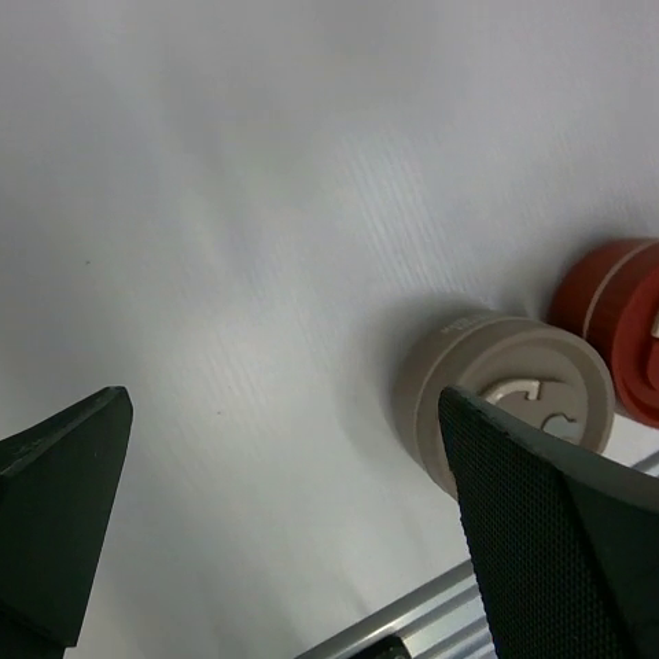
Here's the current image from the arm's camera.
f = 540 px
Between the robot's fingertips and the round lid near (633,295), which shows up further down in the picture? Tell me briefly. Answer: The robot's fingertips are further down in the picture.
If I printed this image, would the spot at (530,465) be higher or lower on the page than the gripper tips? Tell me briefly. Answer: The spot at (530,465) is lower in the image.
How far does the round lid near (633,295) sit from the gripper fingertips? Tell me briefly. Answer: The straight-line distance between the gripper tips and the round lid near (633,295) is 251 mm.
